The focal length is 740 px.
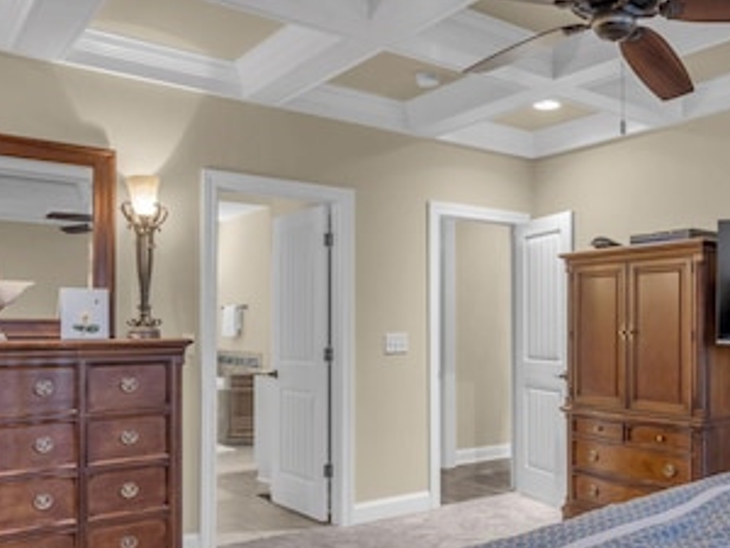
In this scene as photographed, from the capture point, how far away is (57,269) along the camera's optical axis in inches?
164

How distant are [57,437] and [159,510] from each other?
59 centimetres

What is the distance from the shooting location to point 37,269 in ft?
13.5

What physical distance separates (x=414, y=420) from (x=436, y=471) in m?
0.43

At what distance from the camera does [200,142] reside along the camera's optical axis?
4.61 meters

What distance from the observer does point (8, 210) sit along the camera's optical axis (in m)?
4.09

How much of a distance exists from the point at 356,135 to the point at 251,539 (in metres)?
2.68

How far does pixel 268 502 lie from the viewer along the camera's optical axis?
5.68 metres

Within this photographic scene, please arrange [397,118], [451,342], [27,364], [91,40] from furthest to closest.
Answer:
[451,342] > [397,118] > [91,40] > [27,364]

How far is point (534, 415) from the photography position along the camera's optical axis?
5454 mm

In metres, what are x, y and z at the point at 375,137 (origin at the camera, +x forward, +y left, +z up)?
(5.17, -0.11, 0.90)

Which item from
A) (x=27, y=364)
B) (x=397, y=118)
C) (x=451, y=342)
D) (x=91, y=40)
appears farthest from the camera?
(x=451, y=342)

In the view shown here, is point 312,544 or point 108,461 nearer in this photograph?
point 108,461

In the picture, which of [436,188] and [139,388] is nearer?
[139,388]

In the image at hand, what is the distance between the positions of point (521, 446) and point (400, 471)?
1.09 m

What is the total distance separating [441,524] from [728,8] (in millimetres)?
3615

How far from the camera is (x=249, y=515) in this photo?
5329 mm

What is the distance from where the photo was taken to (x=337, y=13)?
341 centimetres

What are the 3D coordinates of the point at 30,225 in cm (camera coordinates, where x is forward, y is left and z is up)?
(414, 164, 22)

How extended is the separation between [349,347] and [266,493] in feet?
5.90

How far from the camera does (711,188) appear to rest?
4399 millimetres

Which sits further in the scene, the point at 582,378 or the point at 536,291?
the point at 536,291

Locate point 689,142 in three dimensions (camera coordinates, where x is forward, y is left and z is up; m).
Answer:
(4.57, -2.09, 0.85)
